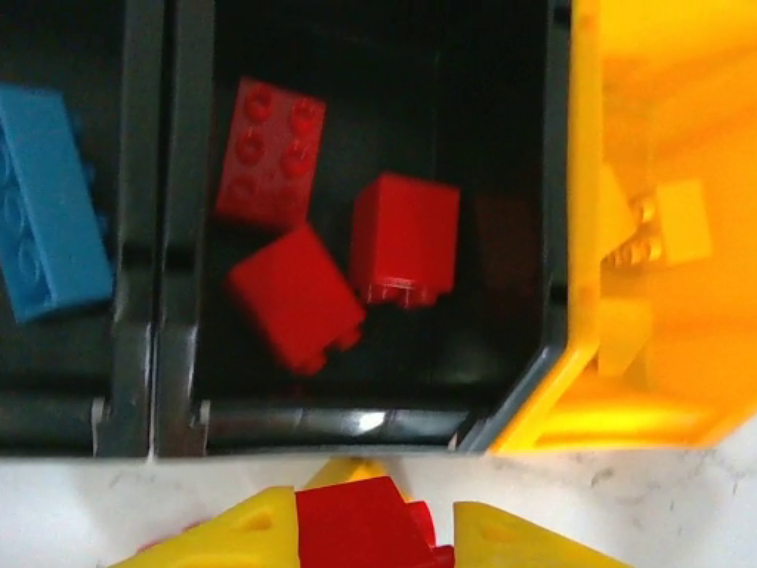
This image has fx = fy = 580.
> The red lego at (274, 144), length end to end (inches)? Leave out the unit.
2.0
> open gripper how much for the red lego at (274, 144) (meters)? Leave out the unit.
0.031
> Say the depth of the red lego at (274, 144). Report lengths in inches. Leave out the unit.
8.0
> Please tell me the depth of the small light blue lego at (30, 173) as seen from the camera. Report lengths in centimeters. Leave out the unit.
16.6
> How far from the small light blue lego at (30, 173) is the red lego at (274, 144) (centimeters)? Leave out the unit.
7.7
